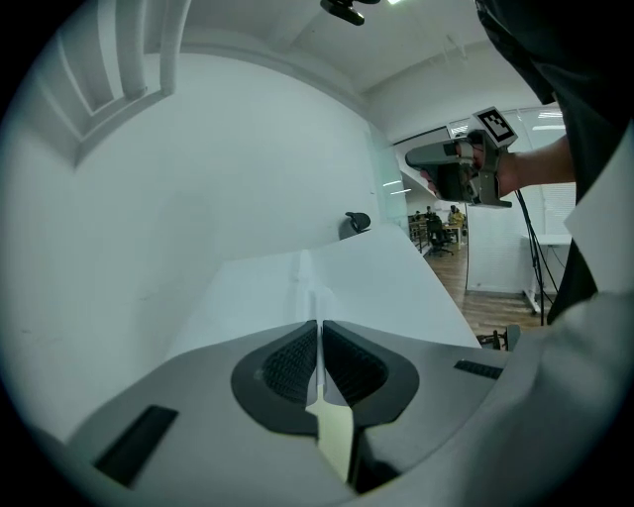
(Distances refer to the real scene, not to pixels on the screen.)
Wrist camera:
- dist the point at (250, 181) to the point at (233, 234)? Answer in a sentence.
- Measured in 3D, the distance from the point at (250, 181) to the point at (233, 234) is 0.334 m.
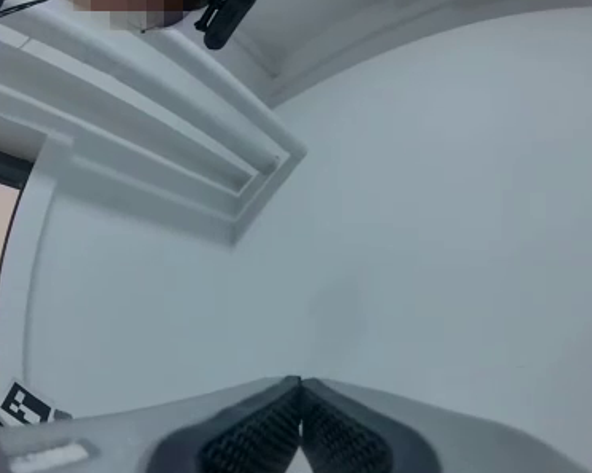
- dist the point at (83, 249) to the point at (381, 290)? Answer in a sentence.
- Measured in 3D, the distance from the point at (83, 249) to the point at (381, 290) is 1.222 m.
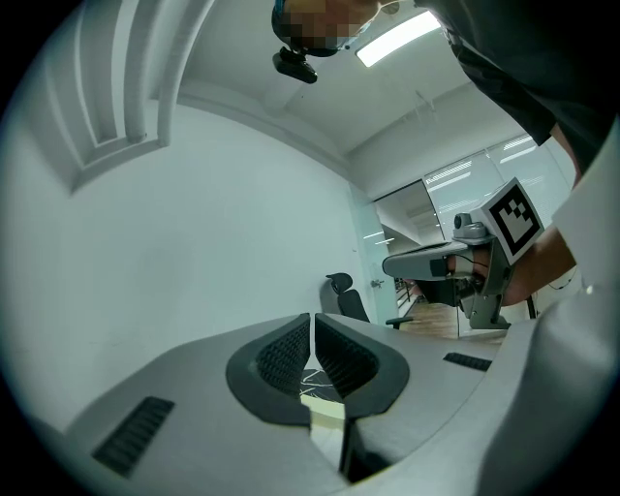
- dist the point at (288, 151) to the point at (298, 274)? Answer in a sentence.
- Measured in 3D, the distance from the point at (288, 151) to the point at (298, 274) is 1.328 m.
